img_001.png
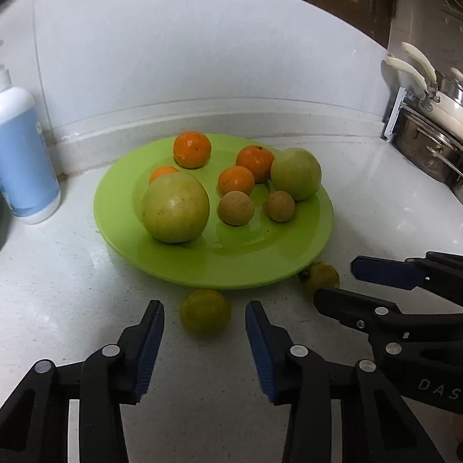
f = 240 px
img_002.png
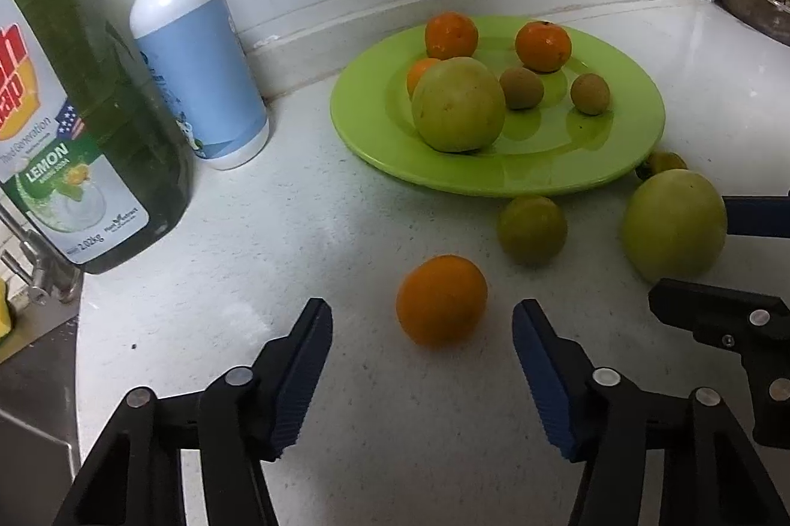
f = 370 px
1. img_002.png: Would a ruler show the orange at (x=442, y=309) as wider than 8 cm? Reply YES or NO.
NO
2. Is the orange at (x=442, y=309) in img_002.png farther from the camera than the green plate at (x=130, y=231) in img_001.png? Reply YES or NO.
NO
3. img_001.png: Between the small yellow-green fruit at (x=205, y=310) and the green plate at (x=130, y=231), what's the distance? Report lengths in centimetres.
8.3 cm
